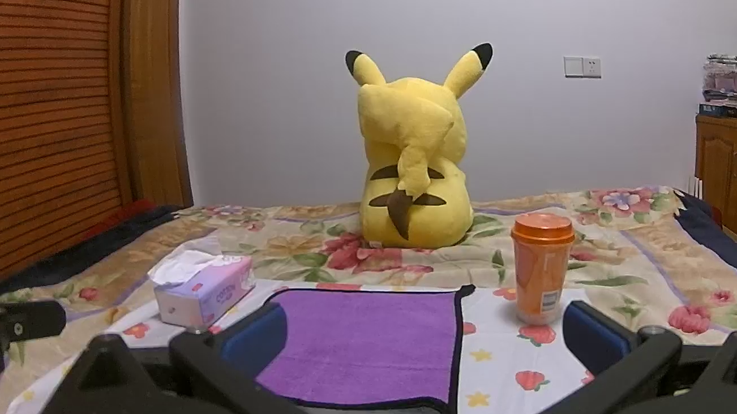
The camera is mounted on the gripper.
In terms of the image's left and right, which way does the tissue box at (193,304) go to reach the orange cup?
Right
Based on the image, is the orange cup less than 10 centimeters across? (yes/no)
Yes
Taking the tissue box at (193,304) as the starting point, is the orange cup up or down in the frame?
Up
